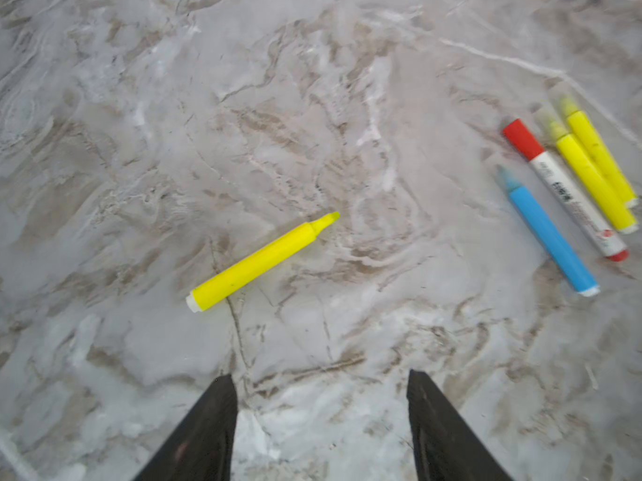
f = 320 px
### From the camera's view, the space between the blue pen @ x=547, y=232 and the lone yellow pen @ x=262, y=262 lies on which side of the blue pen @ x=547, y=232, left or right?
left

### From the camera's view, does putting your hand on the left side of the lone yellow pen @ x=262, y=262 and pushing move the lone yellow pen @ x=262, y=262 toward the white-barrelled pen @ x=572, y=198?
yes

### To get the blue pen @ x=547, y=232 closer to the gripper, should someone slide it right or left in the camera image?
left

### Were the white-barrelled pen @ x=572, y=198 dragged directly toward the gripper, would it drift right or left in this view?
left

